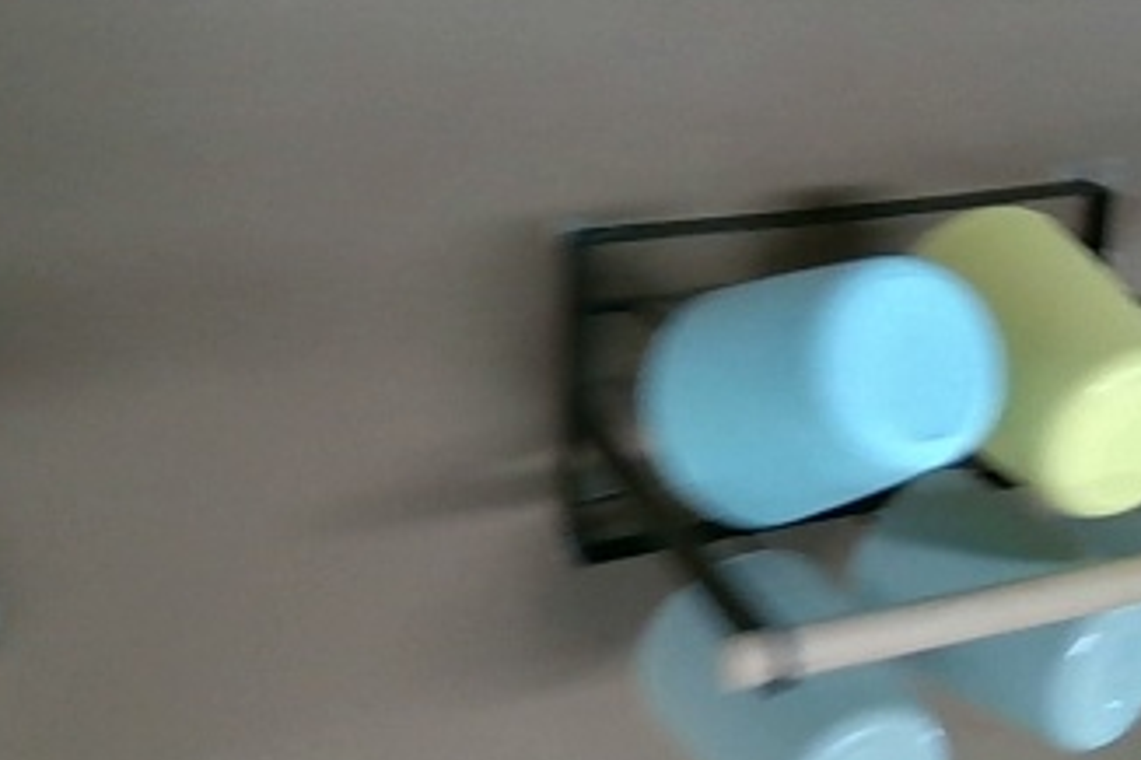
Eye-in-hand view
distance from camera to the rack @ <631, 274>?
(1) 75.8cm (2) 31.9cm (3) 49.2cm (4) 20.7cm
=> 3
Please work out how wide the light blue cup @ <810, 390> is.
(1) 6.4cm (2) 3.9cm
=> 1
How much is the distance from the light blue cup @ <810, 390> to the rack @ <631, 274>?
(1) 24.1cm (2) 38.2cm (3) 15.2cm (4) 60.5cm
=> 3
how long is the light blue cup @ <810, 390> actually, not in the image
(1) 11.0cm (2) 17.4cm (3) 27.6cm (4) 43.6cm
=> 1
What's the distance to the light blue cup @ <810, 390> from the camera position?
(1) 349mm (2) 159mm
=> 1
